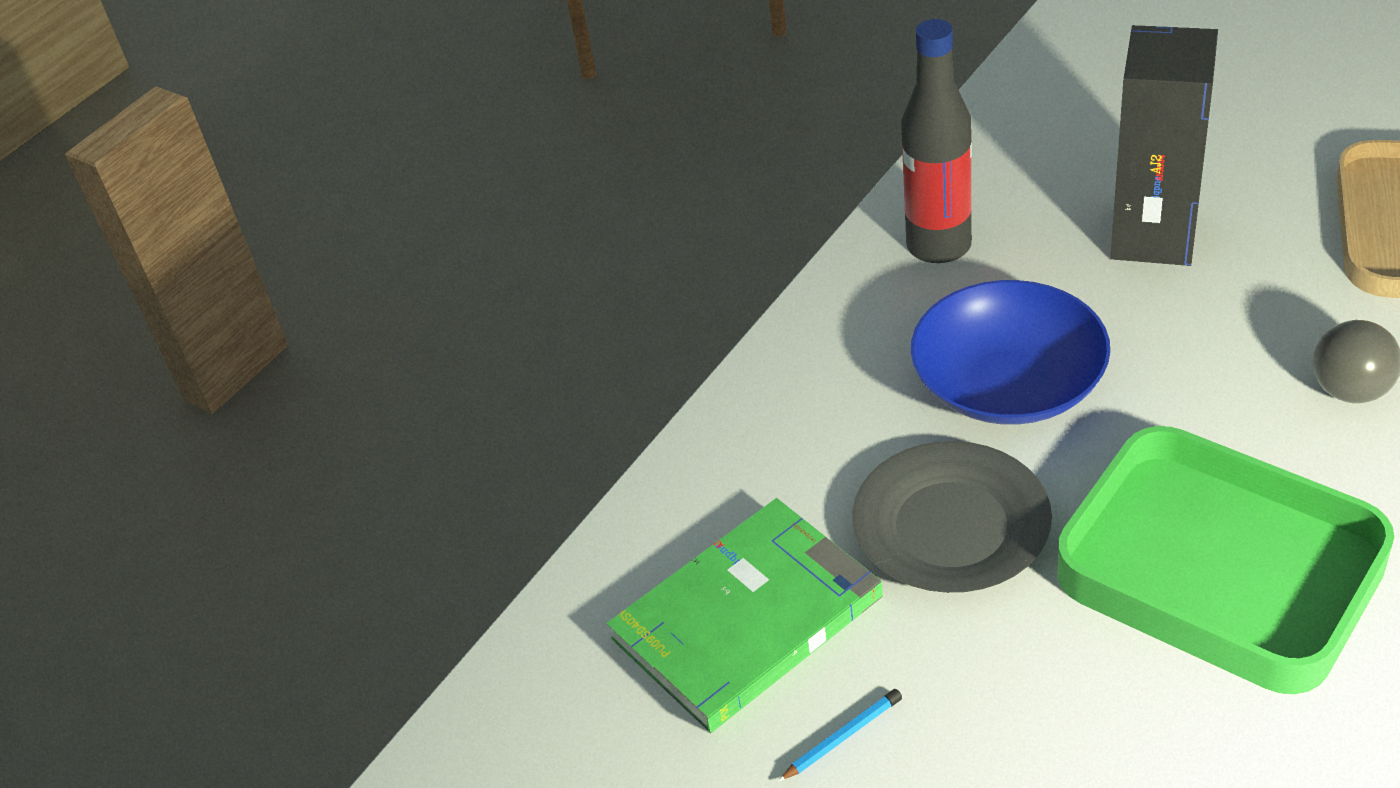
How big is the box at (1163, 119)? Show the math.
Actual size ≈ 20.9 cm
Opposite edges: (1150, 262), (1173, 27)
Size in pixels = √((1173 - 1150)² + (262 - 27)²) = 236 px
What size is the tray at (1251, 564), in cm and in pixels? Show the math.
Actual size ≈ 21.1 cm
Opposite edges: (1090, 491), (1360, 615)
Size in pixels = √((1360 - 1090)² + (615 - 491)²) = 297 px
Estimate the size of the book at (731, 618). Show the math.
Actual size ≈ 17.7 cm
Opposite edges: (655, 680), (830, 541)
Size in pixels = √((830 - 655)² + (680 - 541)²) = 223 px
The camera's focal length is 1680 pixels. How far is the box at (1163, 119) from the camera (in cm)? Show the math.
Distance from the camera = focal length × actual size / size in pixels = 1680 × 20.9 / 236 = 148.8 cm
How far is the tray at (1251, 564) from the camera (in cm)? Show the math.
Distance from the camera = focal length × actual size / size in pixels = 1680 × 21.1 / 297 = 119.4 cm
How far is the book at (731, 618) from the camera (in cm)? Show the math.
Distance from the camera = focal length × actual size / size in pixels = 1680 × 17.7 / 223 = 133.3 cm
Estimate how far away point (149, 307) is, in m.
2.567
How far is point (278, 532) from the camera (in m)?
2.515
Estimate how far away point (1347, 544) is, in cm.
125.7
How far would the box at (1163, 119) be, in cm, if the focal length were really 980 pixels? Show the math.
Distance from the camera = focal length × actual size / size in pixels = 980 × 20.9 / 236 = 86.8 cm
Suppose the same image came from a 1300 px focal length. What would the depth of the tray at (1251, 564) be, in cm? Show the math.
Distance from the camera = focal length × actual size / size in pixels = 1300 × 21.1 / 297 = 92.4 cm
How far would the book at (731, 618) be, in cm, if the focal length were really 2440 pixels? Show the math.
Distance from the camera = focal length × actual size / size in pixels = 2440 × 17.7 / 223 = 193.7 cm
